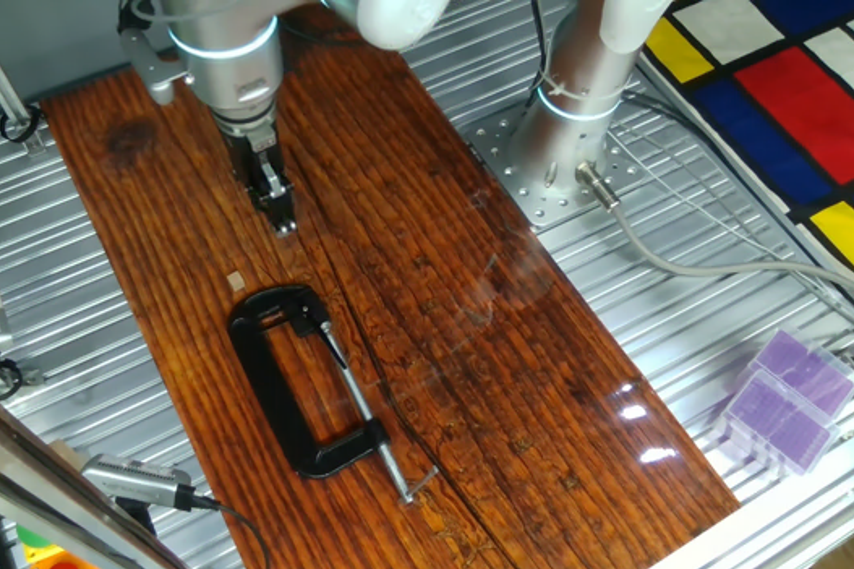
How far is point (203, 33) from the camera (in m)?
0.660
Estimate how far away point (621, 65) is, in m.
1.000
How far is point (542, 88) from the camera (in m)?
1.090
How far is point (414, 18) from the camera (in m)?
0.642
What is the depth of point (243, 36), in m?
0.674
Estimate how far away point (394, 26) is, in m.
0.634
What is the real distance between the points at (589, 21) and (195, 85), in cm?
50.8
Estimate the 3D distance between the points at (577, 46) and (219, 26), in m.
0.523
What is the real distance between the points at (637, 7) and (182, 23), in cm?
54.7
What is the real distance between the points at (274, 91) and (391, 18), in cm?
17.9
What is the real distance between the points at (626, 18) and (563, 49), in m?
0.113
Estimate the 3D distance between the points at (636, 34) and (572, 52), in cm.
8.2
